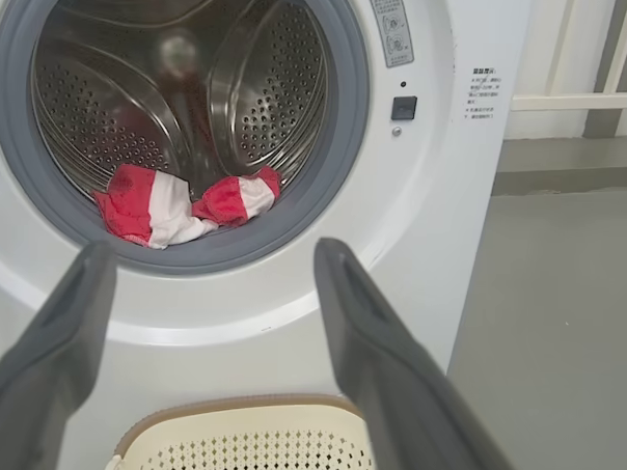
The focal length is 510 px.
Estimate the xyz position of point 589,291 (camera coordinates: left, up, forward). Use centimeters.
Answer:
(-54.7, -11.2, 114.8)

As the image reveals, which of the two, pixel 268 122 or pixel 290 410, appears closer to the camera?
pixel 290 410

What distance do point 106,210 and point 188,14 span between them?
0.362 meters

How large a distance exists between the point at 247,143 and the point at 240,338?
0.385m

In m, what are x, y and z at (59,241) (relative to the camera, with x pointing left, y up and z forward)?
(0.250, -0.008, 0.465)

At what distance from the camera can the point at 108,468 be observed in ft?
1.501

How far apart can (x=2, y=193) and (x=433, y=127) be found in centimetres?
41.3

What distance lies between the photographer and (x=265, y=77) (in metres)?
0.790

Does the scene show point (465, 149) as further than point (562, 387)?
No

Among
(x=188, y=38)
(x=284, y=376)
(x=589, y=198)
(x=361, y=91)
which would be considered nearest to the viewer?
(x=361, y=91)

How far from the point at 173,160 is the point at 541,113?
1368mm

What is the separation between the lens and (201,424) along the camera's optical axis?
57.9 centimetres

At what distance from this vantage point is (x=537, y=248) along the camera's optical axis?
1.296 metres

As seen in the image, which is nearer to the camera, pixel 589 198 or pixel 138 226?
pixel 138 226

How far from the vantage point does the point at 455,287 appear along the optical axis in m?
0.589

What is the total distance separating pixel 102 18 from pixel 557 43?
1.334m

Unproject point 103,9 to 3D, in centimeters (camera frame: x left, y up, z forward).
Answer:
(30.7, 33.3, 68.6)

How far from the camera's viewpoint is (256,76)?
786 millimetres

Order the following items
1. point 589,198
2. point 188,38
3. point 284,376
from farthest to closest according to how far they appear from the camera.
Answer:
point 589,198, point 188,38, point 284,376

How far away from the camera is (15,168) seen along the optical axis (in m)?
0.418

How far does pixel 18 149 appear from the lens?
0.412 m

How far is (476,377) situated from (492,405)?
65 millimetres

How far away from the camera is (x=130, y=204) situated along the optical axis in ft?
1.724
